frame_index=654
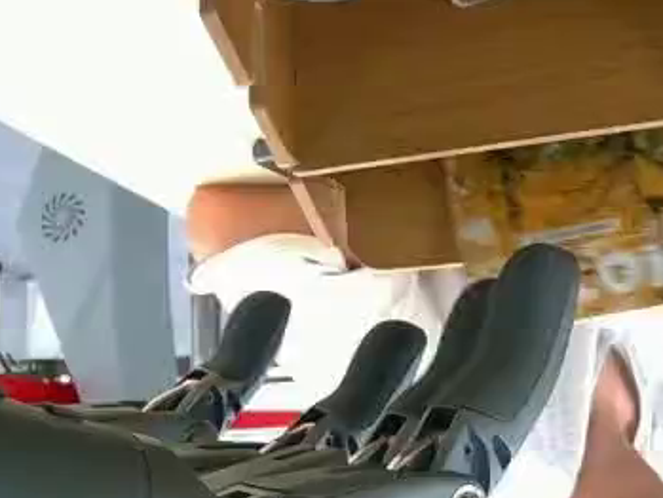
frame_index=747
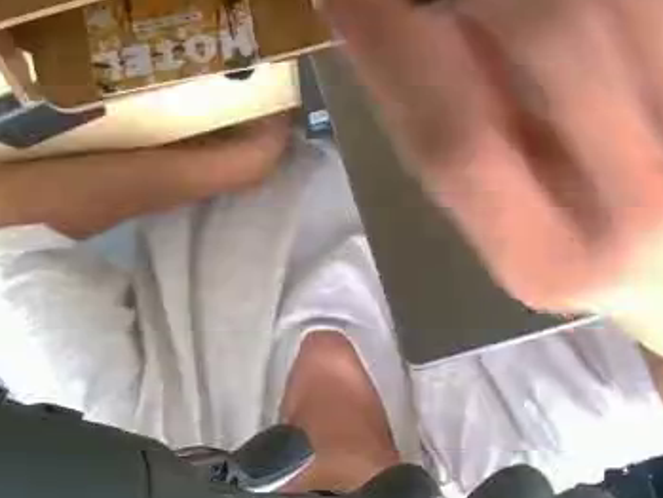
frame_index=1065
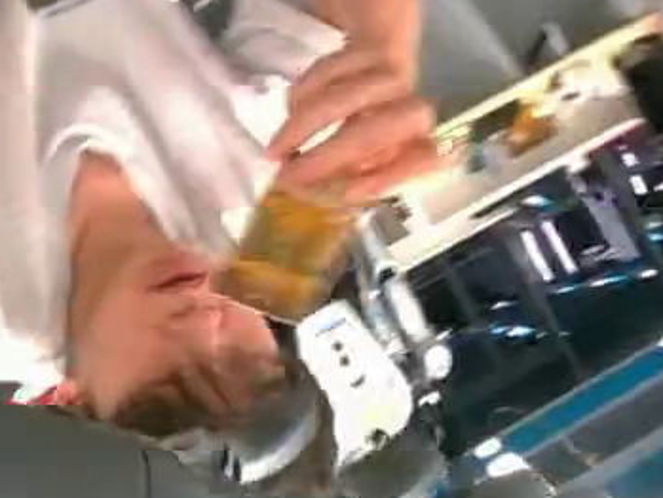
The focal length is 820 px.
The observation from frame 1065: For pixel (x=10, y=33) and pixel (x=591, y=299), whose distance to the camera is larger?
pixel (x=591, y=299)
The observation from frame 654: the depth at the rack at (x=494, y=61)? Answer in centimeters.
18.6 centimetres
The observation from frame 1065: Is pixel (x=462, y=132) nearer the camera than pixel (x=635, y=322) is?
yes
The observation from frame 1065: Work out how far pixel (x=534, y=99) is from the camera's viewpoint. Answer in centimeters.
265.9 centimetres
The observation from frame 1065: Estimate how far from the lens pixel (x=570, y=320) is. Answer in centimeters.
572.3 centimetres
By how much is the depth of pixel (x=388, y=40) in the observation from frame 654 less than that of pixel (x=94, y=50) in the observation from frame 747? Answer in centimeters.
7.9 centimetres
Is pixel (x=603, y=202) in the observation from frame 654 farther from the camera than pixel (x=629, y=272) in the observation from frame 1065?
no
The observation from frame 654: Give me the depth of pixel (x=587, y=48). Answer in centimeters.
18.0 centimetres
